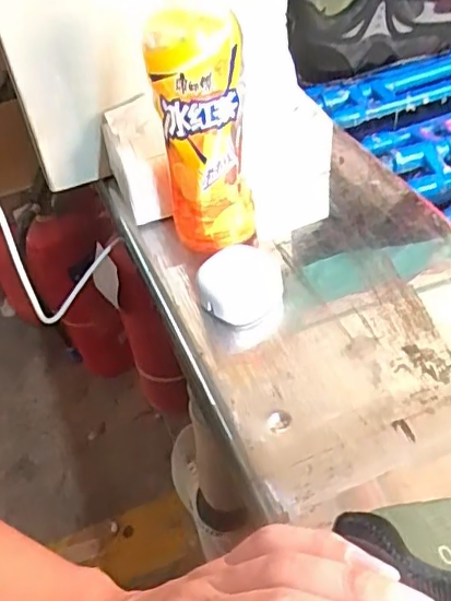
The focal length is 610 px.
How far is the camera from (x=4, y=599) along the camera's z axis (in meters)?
0.283

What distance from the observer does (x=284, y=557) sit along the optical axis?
228 millimetres

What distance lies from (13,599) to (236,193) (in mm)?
296

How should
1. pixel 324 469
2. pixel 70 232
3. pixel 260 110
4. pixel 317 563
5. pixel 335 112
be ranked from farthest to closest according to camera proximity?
pixel 70 232, pixel 335 112, pixel 260 110, pixel 324 469, pixel 317 563

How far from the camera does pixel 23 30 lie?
520 mm

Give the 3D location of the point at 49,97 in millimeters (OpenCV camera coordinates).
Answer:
(-193, -222, 666)

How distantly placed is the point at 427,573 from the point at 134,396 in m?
1.151

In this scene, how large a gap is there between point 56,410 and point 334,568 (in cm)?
127.6

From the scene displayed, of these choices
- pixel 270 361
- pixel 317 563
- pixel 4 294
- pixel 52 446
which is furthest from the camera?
pixel 4 294

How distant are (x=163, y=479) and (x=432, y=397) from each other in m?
0.967

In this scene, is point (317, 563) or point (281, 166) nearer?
point (317, 563)

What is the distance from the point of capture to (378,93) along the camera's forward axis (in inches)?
27.94

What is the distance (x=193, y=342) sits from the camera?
0.424 m

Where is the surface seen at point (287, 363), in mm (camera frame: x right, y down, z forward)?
(40, 41, 399)

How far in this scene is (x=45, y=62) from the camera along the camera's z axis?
1.927 feet

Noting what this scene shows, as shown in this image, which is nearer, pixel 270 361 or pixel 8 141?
pixel 270 361

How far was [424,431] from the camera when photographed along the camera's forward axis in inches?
13.93

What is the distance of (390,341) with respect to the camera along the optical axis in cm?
39.9

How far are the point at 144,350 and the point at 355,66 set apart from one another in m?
0.658

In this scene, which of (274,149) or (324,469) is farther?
(274,149)

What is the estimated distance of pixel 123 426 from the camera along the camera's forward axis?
52.39 inches

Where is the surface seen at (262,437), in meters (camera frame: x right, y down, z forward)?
(0.022, 0.080, 0.358)

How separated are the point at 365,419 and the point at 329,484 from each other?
0.048 m
